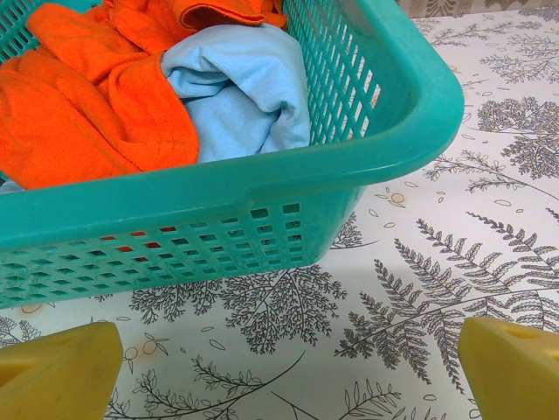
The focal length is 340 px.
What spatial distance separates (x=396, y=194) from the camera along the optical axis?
0.208m

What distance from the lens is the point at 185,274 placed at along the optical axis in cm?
16.5

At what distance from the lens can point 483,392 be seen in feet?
0.273

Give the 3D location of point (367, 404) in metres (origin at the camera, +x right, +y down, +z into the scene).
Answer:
(0.035, 0.080, 0.139)

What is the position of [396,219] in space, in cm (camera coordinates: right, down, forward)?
(6.6, 0.5, 19.6)

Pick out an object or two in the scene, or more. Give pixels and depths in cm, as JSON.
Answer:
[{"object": "orange shirt", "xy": [96, 105], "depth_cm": 19.1}, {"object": "light-blue shirt", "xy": [244, 87], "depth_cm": 17.7}]

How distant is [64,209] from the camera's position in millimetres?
82

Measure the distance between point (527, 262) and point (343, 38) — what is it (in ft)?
0.470

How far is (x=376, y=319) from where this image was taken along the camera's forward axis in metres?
0.161

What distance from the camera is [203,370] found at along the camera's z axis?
15.5 centimetres

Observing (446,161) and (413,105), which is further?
(446,161)

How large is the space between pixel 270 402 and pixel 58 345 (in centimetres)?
9.6

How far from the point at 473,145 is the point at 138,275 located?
221mm

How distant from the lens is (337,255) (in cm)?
18.5

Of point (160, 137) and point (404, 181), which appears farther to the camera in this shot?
point (404, 181)

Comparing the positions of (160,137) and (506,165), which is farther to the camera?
(506,165)

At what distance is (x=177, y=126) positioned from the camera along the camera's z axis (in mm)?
190

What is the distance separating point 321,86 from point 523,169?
137mm
